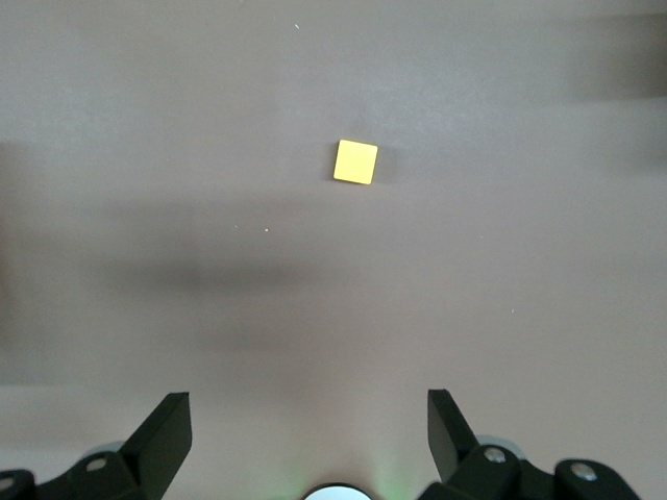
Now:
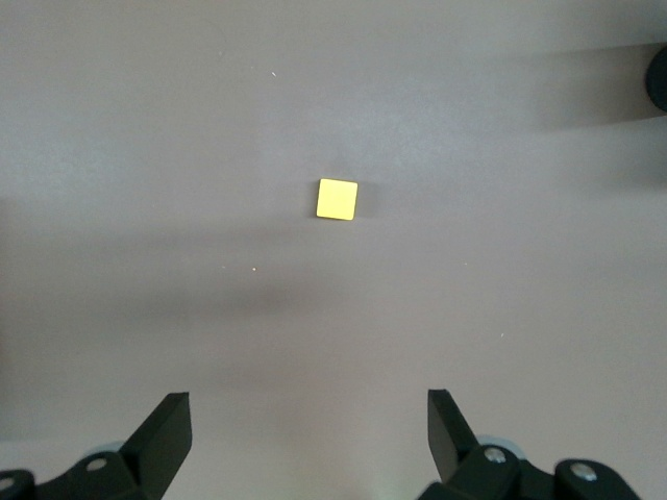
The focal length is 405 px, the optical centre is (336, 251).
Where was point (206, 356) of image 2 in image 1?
[215, 315]
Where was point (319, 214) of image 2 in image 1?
[336, 176]
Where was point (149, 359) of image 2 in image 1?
[158, 315]
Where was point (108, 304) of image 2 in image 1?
[119, 258]
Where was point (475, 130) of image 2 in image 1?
[503, 98]
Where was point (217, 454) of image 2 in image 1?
[221, 411]
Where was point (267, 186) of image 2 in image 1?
[284, 146]
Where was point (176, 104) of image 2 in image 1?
[194, 54]
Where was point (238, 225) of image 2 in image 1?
[252, 184]
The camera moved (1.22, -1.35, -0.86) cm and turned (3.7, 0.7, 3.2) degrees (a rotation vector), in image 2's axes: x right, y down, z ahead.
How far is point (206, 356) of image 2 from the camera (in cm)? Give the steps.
Match in image 1: (215, 315)
Lens distortion: small
Corrected for the turn = (215, 315) rotated by (-3.7, -0.7, -3.2) degrees = (213, 349)
Shift in x = 213 - 206 = 7 px, too small to triangulate
Depth ≈ 62.1 cm
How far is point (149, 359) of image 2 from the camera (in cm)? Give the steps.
Match in image 1: (158, 315)
Lens distortion: small
Corrected for the turn = (158, 315) rotated by (-3.7, -0.7, -3.2) degrees = (154, 353)
Shift in y = 353 - 359 = -6 px, too small to triangulate
Depth ≈ 62.2 cm
